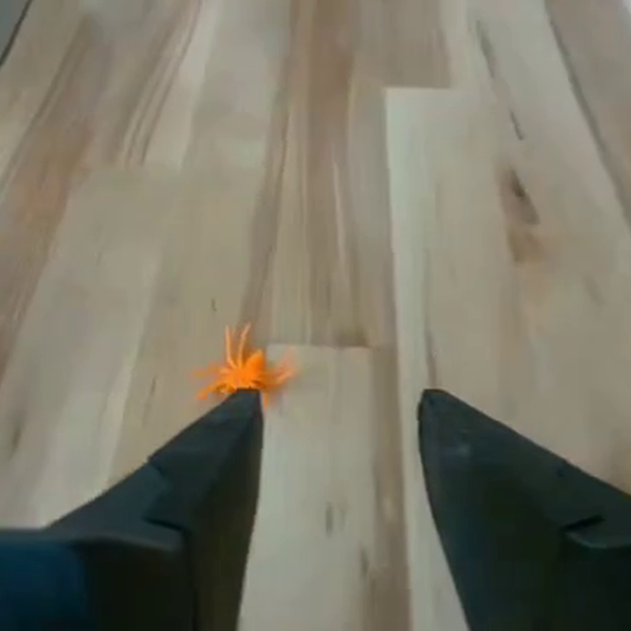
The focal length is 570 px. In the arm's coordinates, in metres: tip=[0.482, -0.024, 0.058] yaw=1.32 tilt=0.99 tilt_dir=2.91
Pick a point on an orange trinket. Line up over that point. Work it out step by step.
Orange trinket: pixel (241, 370)
Spot straight below the gripper: (341, 523)
Error right in the picture ≈ -0.031 m
Error up in the picture ≈ 0.050 m
Picture right, in the arm's axes = (cos(yaw), sin(yaw)) = (cos(1.32), sin(1.32)) = (0.248, 0.969)
Picture up, in the arm's axes = (-sin(yaw), cos(yaw)) = (-0.969, 0.248)
Move = error right × picture right + error up × picture up = -0.031 × (0.248, 0.969) + 0.050 × (-0.969, 0.248) = (-0.056, -0.018) m
Target = tip + move = (0.482, -0.024) + (-0.056, -0.018) = (0.426, -0.042) m
Distance to move = √((-0.056)² + (-0.018)²) = 0.059 m
Lined up before the move (within 0.02 m)? 0.059 ≥ 0.02, so no
